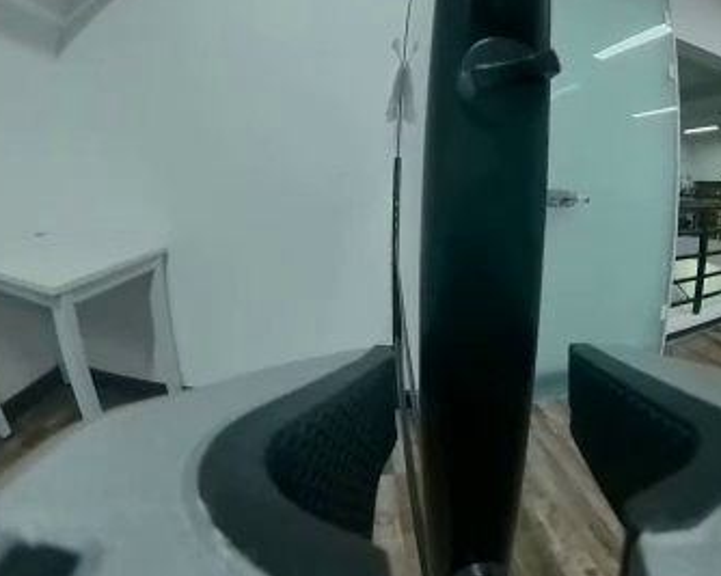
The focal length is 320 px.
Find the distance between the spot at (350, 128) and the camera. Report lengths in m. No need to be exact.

1.24 m.

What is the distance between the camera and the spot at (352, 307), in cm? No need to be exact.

147 cm.

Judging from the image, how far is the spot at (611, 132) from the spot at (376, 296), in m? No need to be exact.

1.35 m.

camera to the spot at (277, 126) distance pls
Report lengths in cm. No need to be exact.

127 cm.

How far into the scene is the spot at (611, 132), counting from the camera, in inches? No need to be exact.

42 in.

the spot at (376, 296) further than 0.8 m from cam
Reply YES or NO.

YES.

